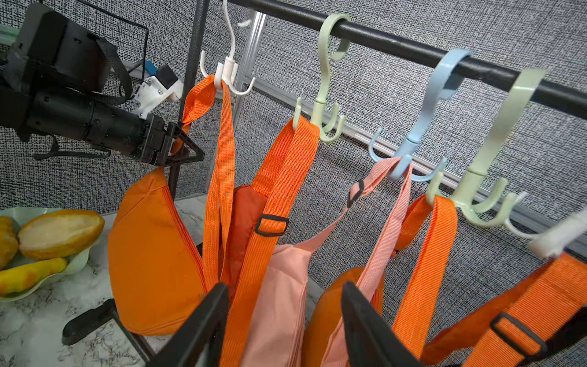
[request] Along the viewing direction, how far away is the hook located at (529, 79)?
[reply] 0.16 m
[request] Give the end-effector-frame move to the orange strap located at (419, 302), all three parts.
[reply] right by 0.13 m; down by 0.10 m; forward by 0.07 m
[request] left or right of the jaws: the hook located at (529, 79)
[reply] right
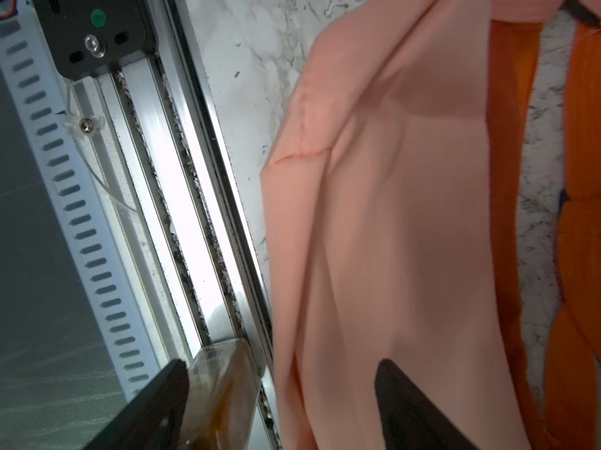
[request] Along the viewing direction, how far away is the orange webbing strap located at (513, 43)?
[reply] 0.15 m
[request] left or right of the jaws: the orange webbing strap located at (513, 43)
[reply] right
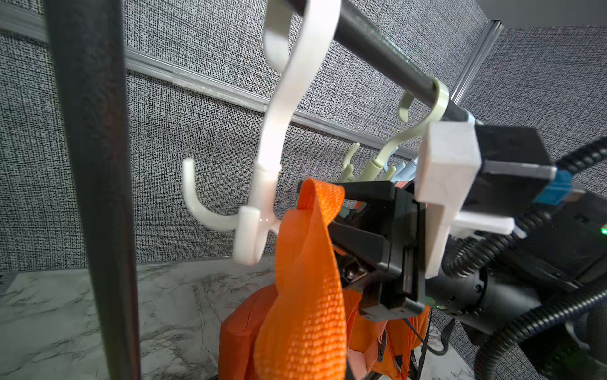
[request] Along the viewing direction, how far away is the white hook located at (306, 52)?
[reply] 0.07 m
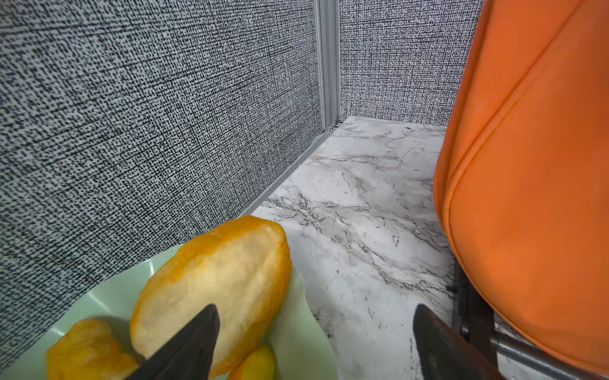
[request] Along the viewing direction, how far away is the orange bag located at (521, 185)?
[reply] 0.12 m
